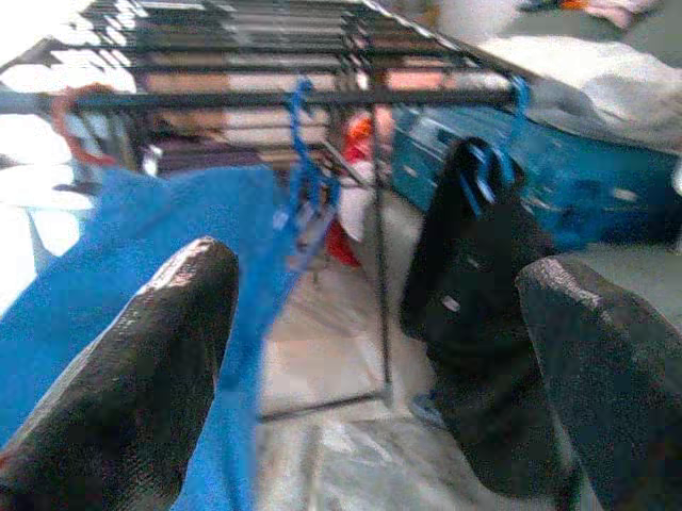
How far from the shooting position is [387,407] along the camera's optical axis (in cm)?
106.3

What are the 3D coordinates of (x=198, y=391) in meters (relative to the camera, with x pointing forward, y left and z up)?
(0.076, 0.025, -0.025)

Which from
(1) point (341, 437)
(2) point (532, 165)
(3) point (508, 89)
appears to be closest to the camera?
(3) point (508, 89)

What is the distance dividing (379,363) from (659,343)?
3.808 feet

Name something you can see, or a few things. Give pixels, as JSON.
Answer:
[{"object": "blue hanger", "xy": [304, 160]}]

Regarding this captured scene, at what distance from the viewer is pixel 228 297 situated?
89 millimetres

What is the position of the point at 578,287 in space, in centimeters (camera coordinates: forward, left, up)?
(8.2, -4.5, -0.7)

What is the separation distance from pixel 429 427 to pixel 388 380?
0.465ft

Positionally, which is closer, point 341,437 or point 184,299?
point 184,299

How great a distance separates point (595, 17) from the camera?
1252 mm

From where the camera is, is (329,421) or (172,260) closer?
(172,260)

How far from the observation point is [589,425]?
0.076 metres

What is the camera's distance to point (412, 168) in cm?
110.1

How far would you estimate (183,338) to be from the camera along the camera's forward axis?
6.9 centimetres

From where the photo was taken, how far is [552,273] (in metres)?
0.092

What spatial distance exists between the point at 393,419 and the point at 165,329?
1.055 m

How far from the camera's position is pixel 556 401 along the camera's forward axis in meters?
0.087

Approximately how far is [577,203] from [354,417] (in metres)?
0.676
